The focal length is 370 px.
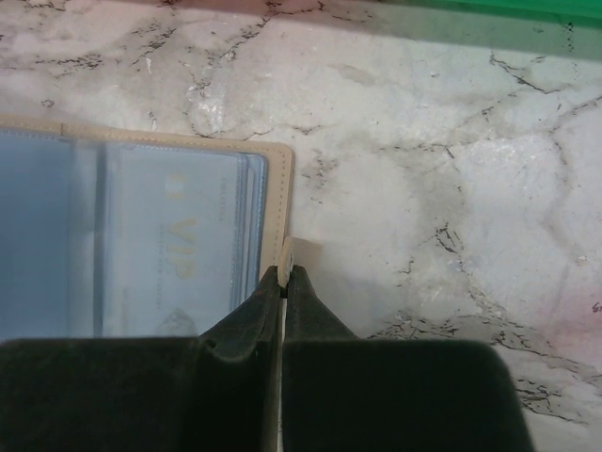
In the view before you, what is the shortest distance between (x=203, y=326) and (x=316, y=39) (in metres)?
0.132

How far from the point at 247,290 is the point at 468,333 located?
0.322ft

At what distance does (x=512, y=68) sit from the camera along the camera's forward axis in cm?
14.4

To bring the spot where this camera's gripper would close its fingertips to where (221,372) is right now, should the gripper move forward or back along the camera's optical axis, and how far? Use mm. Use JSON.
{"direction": "back", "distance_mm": 107}

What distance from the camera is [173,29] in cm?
15.5

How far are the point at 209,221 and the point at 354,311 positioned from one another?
0.075 metres

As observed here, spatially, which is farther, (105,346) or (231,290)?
(231,290)

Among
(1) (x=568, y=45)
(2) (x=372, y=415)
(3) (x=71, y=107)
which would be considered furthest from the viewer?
(3) (x=71, y=107)

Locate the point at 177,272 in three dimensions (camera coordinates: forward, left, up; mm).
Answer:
(164, 56, -20)

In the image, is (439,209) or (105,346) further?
(439,209)

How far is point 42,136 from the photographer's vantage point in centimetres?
16.5

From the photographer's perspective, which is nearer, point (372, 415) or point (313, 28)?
point (372, 415)

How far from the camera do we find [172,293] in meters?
0.166

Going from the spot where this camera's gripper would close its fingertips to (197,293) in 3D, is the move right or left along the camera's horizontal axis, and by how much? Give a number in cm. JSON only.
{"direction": "left", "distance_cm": 4.2}

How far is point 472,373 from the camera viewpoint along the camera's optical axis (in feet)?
0.104

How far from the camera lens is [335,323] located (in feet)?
0.288

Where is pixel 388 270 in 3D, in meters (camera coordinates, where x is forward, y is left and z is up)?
(0.159, -0.037, -0.018)

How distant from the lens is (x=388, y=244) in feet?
0.517

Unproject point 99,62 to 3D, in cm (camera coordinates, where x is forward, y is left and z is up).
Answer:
(16.0, 9.0, 7.3)

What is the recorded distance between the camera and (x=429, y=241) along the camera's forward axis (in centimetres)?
15.6

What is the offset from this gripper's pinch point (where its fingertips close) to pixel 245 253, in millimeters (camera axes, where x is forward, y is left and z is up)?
(13, 19, 8)

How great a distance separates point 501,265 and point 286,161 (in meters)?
0.101

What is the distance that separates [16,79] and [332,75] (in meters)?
0.143

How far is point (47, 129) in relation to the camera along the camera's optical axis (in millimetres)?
166

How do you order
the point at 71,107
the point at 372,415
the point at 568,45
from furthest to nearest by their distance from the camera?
the point at 71,107, the point at 568,45, the point at 372,415

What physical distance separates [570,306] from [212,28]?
19.0 centimetres

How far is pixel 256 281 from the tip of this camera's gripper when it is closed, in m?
0.021
